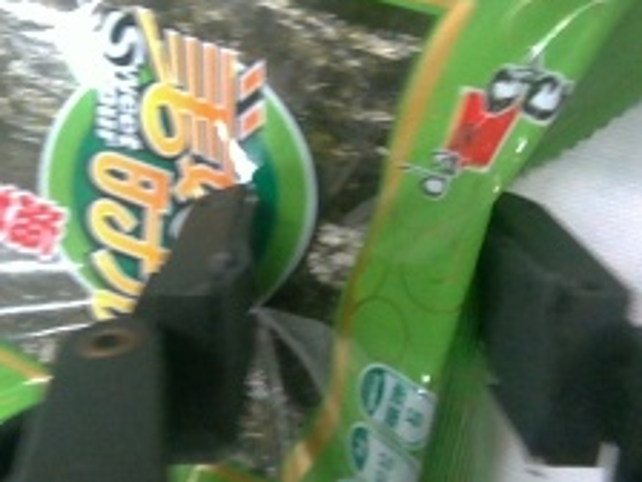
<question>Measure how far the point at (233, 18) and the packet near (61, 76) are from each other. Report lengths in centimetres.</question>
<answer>3.3 centimetres.</answer>
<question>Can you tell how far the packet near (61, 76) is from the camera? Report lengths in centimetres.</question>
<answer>10.7 centimetres.</answer>
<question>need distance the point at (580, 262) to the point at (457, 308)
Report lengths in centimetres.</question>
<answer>1.5 centimetres.</answer>
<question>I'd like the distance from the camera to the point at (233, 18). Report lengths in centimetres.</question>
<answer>9.8 centimetres.</answer>
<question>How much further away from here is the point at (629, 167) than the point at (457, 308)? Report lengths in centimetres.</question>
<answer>2.4 centimetres.</answer>
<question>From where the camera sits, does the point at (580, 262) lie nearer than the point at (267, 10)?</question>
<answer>Yes.</answer>
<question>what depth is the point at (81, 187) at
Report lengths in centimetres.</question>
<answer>10.7 centimetres.</answer>
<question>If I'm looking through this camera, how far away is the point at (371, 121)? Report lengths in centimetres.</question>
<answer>9.2 centimetres.</answer>
